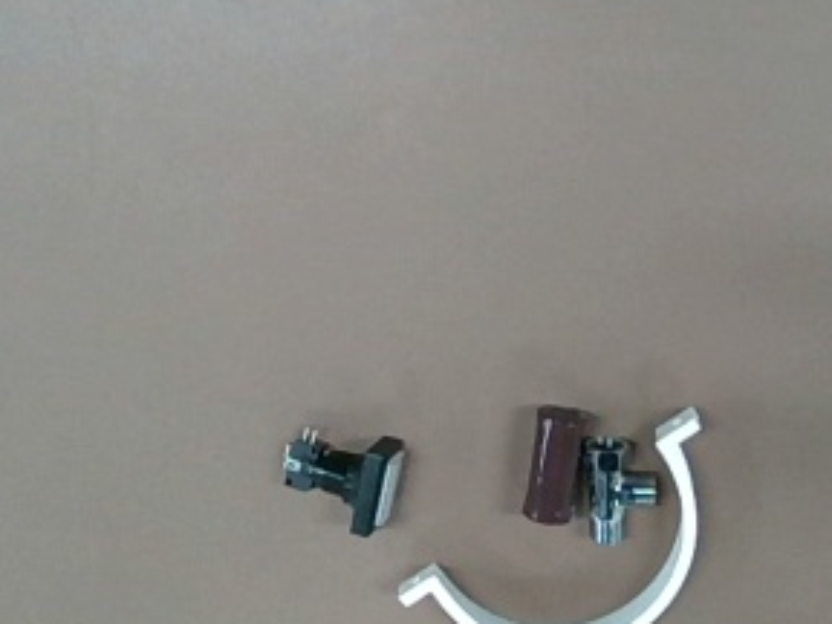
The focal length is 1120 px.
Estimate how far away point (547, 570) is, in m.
0.651
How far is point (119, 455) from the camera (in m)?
0.654
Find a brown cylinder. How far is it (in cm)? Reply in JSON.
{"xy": [553, 486], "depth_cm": 61.4}
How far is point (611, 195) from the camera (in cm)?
61.2
